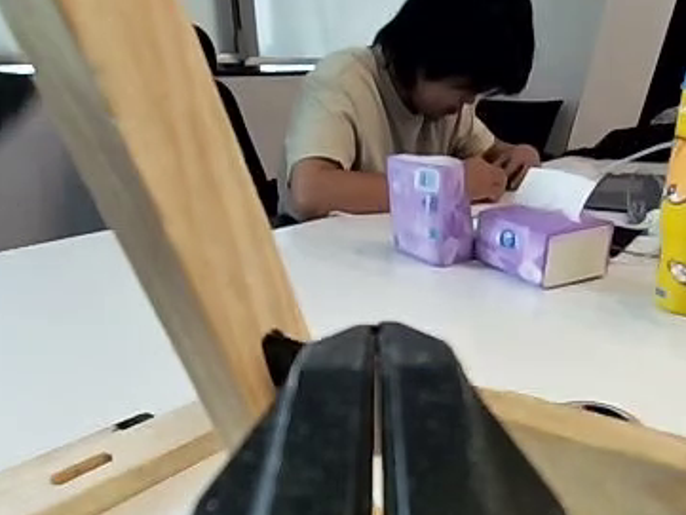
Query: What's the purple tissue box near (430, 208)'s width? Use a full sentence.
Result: The purple tissue box near (430, 208) is approximately 0.099m in width.
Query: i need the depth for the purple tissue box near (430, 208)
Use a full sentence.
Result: The estimated depth of the purple tissue box near (430, 208) from the camera is 0.668m.
